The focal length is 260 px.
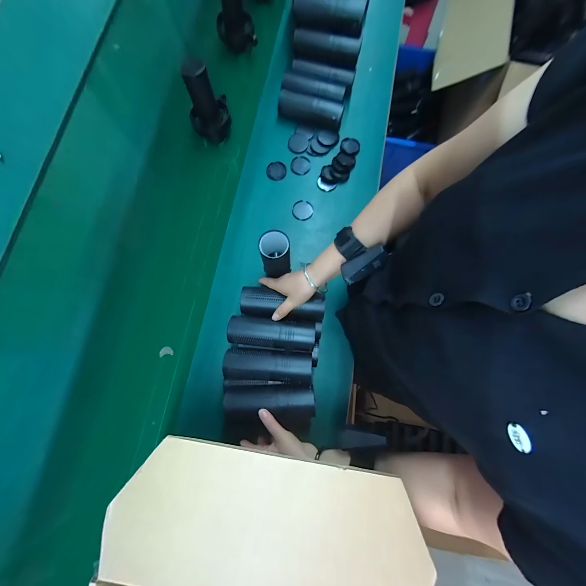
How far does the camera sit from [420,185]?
1.154 feet

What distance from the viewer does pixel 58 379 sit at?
0.76m

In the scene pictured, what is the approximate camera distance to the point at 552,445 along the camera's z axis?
153mm

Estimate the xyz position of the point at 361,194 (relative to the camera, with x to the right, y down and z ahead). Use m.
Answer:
(0.352, -0.506, 1.331)

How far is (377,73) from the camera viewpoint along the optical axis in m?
0.81

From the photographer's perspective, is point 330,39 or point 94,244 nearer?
point 330,39

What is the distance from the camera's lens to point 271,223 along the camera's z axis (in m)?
0.62

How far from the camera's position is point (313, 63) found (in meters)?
0.66

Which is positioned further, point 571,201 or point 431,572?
point 431,572

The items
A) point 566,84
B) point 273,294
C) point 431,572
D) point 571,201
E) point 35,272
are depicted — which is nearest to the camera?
point 571,201

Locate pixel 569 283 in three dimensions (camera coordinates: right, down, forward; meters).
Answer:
(0.161, -0.005, 0.151)

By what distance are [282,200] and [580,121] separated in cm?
52.5

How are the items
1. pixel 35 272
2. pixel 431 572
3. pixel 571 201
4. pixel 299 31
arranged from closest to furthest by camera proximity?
pixel 571 201
pixel 431 572
pixel 299 31
pixel 35 272

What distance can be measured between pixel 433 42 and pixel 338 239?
2.22 metres

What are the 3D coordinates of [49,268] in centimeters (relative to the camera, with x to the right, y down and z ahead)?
(-74.0, -7.6, 79.4)

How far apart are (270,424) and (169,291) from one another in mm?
696

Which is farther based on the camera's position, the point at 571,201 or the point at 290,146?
the point at 290,146

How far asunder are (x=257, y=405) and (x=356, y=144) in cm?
66.0

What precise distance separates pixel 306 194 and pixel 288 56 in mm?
350

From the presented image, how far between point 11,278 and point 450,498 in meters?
1.12

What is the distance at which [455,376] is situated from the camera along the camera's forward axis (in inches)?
7.75

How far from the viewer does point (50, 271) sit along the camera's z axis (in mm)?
795

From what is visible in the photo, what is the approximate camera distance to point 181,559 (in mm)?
300
